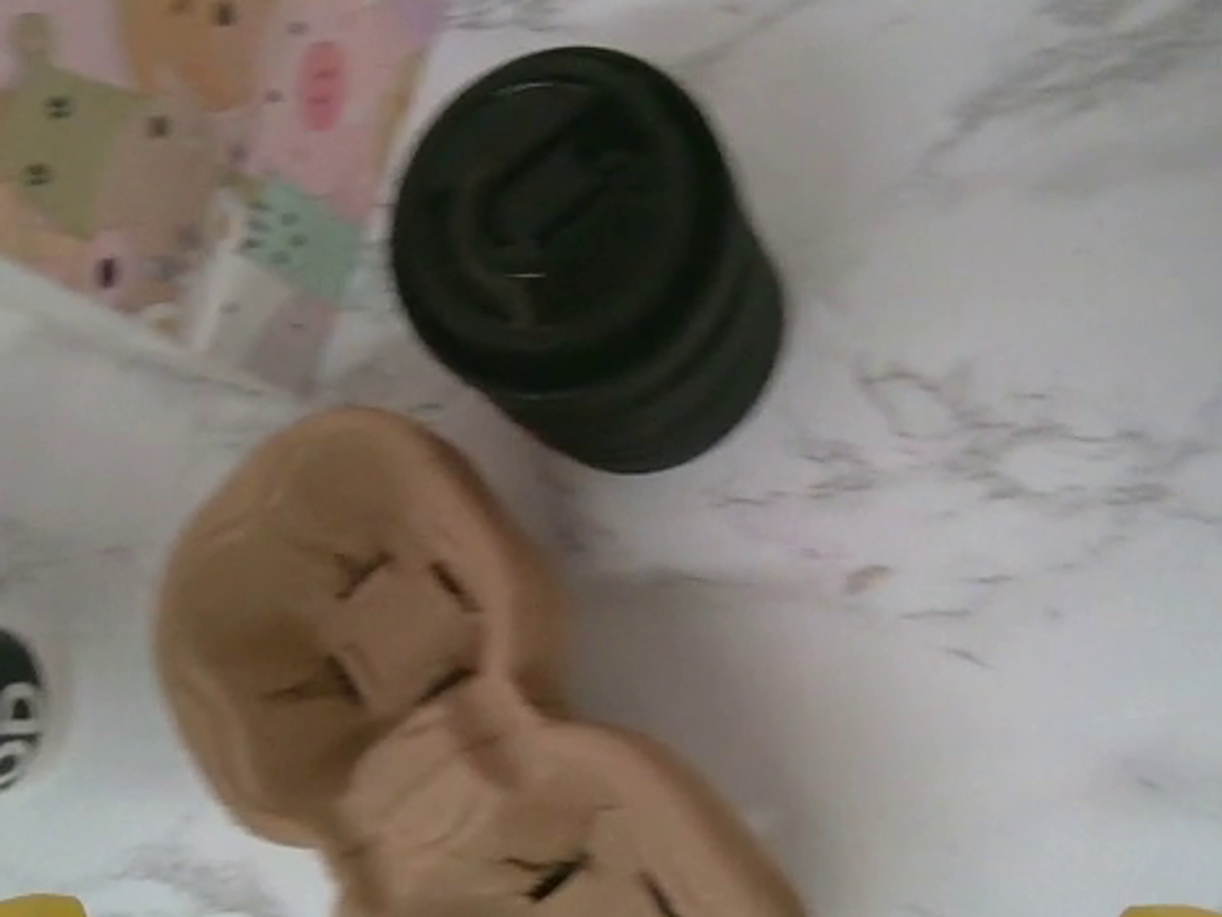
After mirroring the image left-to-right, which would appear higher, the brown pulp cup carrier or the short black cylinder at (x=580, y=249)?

the short black cylinder

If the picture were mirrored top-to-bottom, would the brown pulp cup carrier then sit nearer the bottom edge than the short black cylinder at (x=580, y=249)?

no

